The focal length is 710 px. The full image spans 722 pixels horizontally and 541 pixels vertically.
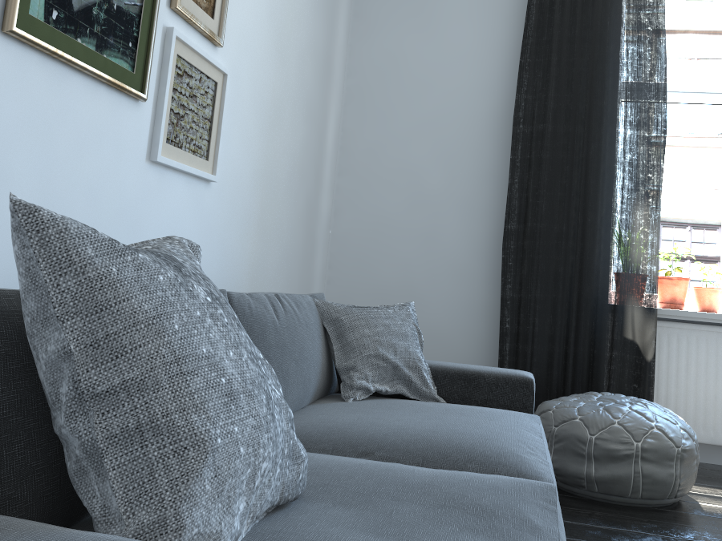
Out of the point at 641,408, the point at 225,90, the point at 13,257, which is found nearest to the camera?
the point at 13,257

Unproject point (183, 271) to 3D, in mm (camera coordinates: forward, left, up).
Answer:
(1087, 271, 0)

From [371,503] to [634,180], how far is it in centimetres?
284

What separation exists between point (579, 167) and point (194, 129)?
218 centimetres

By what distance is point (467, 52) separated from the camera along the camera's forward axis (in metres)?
3.95

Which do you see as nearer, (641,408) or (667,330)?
(641,408)

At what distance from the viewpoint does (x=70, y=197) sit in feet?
5.60

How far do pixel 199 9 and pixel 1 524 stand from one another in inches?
71.6

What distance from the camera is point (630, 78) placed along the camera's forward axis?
3.64 metres

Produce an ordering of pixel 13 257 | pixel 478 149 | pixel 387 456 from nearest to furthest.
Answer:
pixel 13 257 < pixel 387 456 < pixel 478 149

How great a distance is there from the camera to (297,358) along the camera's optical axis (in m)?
2.15

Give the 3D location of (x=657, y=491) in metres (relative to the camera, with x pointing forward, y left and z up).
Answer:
(2.79, -1.13, -0.84)

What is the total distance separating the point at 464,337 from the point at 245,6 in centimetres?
215

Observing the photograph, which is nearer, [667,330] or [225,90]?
[225,90]

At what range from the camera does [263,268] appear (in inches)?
121

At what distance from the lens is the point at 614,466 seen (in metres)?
2.79

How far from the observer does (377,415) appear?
2134 millimetres

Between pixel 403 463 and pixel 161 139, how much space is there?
1.13 meters

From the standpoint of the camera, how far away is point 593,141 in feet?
12.0

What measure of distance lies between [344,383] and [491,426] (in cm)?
55

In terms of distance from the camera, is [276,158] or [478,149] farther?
[478,149]

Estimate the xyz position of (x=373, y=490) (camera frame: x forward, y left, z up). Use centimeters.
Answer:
(138, -2, -41)

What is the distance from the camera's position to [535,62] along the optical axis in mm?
3740
